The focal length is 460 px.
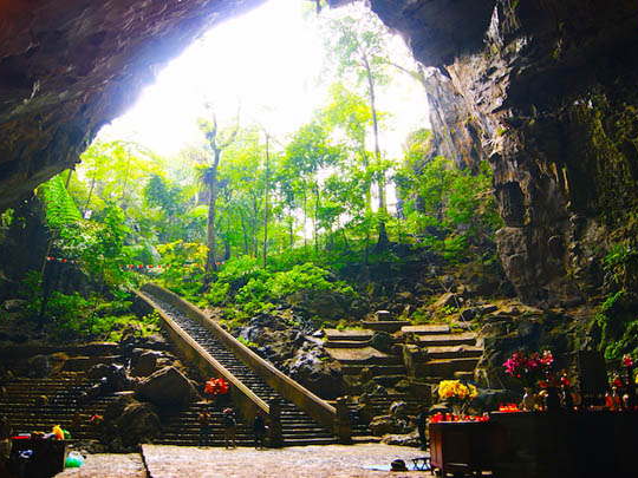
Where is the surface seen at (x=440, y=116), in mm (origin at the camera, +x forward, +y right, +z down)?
(34534, 9146, -9279)

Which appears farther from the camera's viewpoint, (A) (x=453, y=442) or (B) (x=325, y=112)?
(B) (x=325, y=112)

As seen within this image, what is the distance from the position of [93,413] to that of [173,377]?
98.0 inches

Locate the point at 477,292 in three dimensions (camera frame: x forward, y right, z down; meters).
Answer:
(24.47, 8.50, 2.85)

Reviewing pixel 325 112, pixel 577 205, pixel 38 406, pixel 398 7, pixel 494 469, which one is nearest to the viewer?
pixel 494 469

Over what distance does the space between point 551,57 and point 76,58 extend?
52.6ft

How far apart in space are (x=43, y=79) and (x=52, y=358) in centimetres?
1213

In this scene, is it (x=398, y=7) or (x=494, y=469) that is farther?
(x=398, y=7)

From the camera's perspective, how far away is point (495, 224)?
26.4 m

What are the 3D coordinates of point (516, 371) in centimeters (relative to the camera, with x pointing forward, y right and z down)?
(710, 307, 206)

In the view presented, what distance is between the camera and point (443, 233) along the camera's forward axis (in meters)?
34.2

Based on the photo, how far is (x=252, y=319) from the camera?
23.3 metres

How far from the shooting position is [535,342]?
16.2 metres

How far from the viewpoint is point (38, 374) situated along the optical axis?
56.2ft

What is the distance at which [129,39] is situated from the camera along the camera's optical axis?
12711 millimetres

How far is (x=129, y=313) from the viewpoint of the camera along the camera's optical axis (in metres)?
25.3

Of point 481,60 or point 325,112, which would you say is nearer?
point 481,60

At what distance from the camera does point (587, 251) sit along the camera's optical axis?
17470mm

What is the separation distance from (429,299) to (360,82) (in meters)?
19.4

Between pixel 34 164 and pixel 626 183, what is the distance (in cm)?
2100

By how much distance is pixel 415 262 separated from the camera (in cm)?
2920

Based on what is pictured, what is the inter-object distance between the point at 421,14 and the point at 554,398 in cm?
1969

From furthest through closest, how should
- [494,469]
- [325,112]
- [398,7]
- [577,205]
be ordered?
[325,112], [398,7], [577,205], [494,469]
